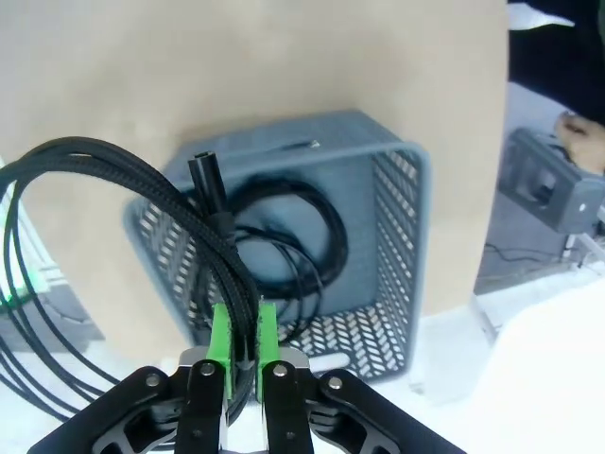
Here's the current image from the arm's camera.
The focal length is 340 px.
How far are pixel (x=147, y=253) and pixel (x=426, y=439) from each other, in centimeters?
23.5 centimeters

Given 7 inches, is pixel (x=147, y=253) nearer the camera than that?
Nope

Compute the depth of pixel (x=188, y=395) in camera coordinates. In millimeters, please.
84 millimeters

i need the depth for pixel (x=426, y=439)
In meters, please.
0.073 meters

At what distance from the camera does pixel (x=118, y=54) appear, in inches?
10.3 inches

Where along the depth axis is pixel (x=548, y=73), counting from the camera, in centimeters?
49.2 centimeters

